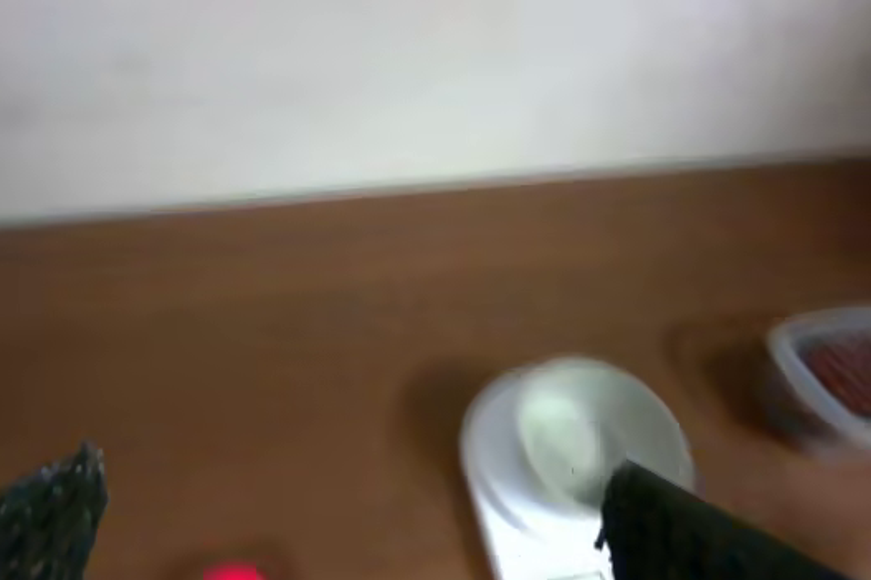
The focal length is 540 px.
Projected onto the approach axis, the distance from the fingertips to the scale at pixel x=534, y=552 comes to 19.6 centimetres.
In the left-right direction, the scale at pixel x=534, y=552 is displaced from the claw by 12.5 centimetres right.
